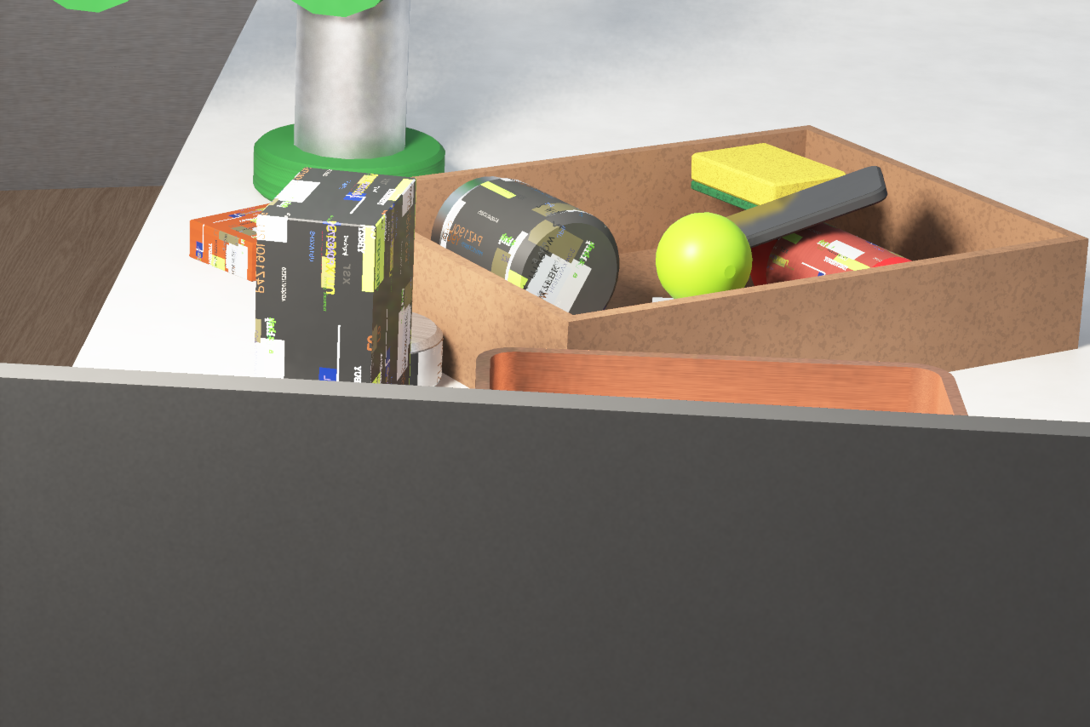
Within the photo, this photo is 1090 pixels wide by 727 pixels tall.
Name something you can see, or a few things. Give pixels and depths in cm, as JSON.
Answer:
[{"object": "sponge", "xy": [755, 174], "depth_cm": 234.2}]

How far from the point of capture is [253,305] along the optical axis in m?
2.282

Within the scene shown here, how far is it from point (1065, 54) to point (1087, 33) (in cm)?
8.7

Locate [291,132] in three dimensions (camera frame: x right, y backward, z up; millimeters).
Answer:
(-185, -2554, 169)

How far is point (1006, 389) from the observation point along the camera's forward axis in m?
2.190

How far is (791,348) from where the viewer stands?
213.9 centimetres

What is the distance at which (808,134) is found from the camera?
2.472m

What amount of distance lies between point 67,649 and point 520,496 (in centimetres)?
23.2

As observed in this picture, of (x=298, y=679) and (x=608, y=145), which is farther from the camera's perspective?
(x=608, y=145)

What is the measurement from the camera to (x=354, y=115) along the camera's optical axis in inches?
97.79

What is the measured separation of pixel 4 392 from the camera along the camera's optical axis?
162.8 centimetres

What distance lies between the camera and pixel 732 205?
245.7 cm

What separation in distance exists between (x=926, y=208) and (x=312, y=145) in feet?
1.468

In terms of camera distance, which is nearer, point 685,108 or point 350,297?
point 350,297

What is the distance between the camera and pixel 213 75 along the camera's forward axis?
18.717 feet

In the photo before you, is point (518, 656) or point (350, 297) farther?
point (350, 297)

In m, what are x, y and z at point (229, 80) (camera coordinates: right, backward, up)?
(-0.255, -2.826, 0.229)

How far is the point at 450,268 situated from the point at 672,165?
317 mm
